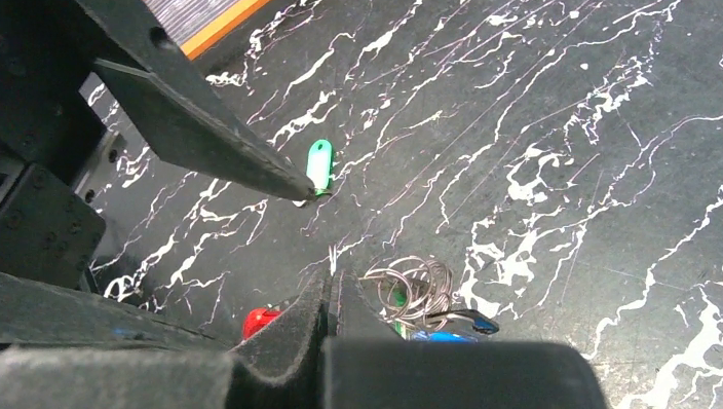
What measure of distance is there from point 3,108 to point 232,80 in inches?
13.55

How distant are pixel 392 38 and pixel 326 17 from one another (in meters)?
0.08

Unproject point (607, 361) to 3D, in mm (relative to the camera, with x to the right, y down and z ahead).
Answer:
(134, 85, 237)

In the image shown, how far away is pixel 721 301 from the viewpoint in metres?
0.23

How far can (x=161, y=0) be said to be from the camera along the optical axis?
525 millimetres

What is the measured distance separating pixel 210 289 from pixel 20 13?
0.27 meters

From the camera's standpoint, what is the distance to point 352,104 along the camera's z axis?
1.248 ft

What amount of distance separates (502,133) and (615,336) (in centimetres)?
15.0

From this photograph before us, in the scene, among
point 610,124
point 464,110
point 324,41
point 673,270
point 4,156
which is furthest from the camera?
point 324,41

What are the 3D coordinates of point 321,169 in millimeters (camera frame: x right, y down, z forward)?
(-32, -28, 363)

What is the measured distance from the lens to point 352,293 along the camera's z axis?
0.381 feet

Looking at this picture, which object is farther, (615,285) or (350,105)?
(350,105)

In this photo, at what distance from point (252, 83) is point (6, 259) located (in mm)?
333

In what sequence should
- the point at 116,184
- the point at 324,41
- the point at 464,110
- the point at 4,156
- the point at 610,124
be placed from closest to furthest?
the point at 4,156 → the point at 610,124 → the point at 464,110 → the point at 324,41 → the point at 116,184

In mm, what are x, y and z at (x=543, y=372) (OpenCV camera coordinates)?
(13, 12, 32)

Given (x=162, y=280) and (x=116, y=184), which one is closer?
(x=162, y=280)

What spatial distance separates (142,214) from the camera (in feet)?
1.40

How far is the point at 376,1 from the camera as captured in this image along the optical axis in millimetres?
420

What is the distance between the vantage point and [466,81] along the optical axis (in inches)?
13.63

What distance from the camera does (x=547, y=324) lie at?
25.6cm

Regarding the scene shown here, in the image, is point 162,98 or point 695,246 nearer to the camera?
point 162,98

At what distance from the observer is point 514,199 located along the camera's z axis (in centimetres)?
29.4

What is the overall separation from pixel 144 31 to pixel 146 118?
3.5 centimetres
